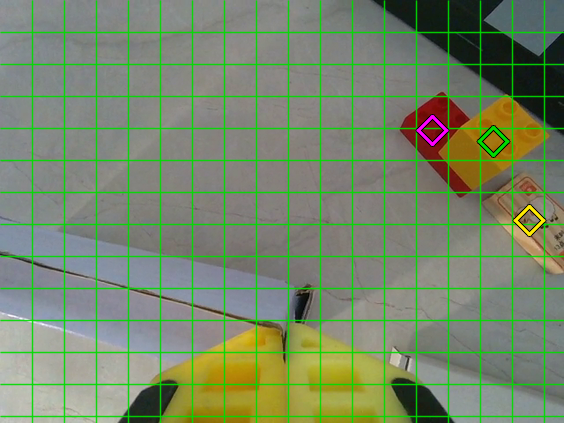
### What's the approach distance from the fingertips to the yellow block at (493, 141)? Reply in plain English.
The yellow block at (493, 141) is 11 cm ahead.

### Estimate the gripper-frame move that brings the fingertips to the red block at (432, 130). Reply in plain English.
10 cm to the right, 2 cm up and 16 cm forward.

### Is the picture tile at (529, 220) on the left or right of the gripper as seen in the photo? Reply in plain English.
Right, judging by the image.

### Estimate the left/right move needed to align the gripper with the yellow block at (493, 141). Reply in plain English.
Something like 11 cm to the right.

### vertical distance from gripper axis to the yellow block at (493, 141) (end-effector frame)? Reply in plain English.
Nudge it 3 cm up.

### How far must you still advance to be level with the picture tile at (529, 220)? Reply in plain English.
The picture tile at (529, 220): 12 cm.

